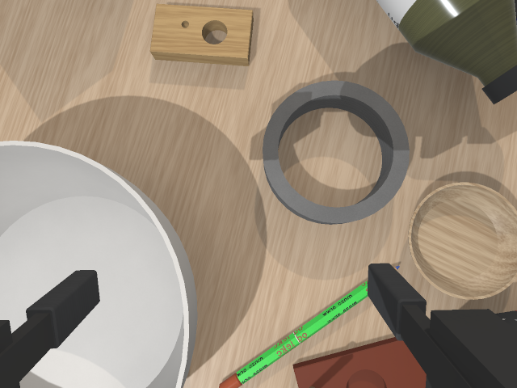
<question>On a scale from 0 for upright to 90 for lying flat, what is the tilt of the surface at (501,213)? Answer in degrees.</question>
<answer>40</answer>
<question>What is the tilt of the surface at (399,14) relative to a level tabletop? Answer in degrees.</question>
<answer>90</answer>
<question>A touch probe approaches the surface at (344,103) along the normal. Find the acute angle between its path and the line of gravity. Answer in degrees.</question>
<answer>90</answer>
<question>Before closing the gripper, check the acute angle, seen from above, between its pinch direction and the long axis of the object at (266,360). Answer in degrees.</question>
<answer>33</answer>
